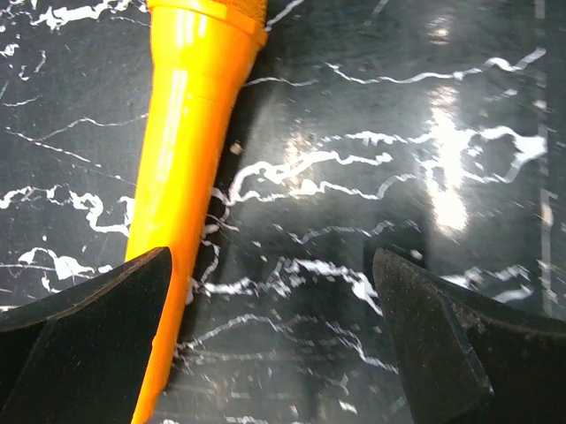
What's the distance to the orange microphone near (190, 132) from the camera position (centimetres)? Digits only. 14.9
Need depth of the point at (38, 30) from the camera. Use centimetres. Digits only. 19.8
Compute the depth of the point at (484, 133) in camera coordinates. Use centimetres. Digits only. 15.0
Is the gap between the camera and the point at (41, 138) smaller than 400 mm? yes
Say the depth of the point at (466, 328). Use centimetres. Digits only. 7.9
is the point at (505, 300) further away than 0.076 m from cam yes
